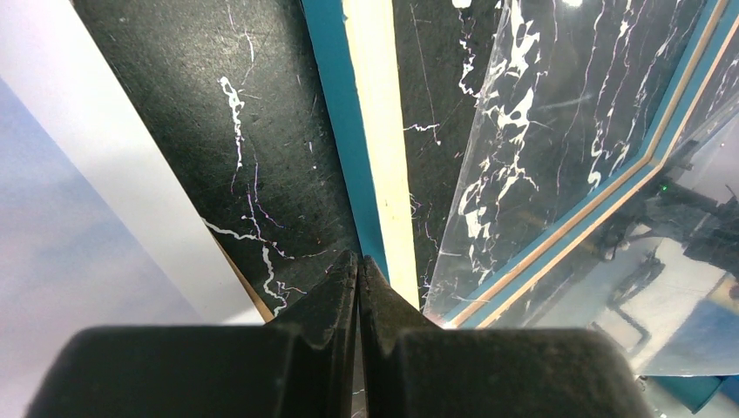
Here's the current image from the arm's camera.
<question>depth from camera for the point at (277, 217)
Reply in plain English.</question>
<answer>The distance from the camera to the point at (277, 217) is 13 cm.</answer>
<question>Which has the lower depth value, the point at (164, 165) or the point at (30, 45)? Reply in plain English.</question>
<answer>Measured from the camera, the closer of the point at (164, 165) and the point at (30, 45) is the point at (30, 45).</answer>
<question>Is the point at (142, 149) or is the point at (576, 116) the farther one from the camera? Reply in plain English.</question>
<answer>Between the point at (142, 149) and the point at (576, 116), the more distant from the lens is the point at (576, 116).</answer>
